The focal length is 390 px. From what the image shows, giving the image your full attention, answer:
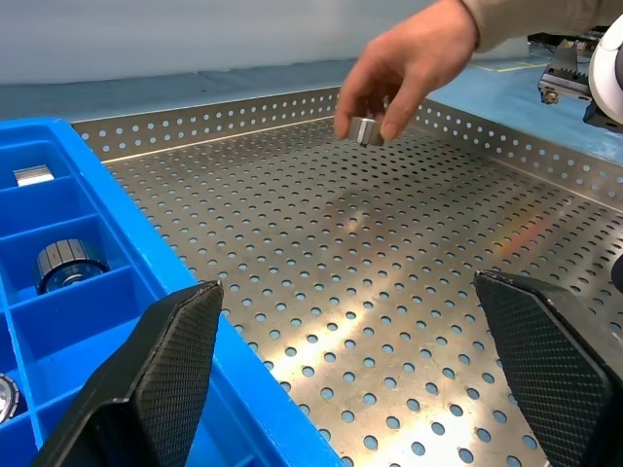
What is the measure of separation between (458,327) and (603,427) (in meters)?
0.187

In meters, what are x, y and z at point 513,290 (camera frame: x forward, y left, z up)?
(0.086, -0.045, -0.012)

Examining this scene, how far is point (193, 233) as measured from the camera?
28.4 centimetres

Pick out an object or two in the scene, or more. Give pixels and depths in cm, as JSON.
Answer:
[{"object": "steel tray", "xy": [408, 321], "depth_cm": 23.7}]

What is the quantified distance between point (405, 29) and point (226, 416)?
1.017 ft

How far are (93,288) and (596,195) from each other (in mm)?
457

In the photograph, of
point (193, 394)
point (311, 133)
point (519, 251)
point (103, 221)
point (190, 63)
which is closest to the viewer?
point (193, 394)

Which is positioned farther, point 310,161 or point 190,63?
point 190,63

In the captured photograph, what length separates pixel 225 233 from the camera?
0.289 metres

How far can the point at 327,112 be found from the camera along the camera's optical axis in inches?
20.14

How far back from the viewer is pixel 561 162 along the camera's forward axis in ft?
1.348

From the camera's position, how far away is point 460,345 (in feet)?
0.746

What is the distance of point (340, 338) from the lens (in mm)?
220

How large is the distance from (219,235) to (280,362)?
0.389 feet

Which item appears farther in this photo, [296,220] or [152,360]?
[296,220]

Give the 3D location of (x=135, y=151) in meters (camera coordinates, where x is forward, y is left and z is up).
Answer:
(0.378, 0.175, 0.084)

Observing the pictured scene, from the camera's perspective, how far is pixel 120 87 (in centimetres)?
53.3

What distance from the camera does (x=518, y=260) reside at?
30.2 cm
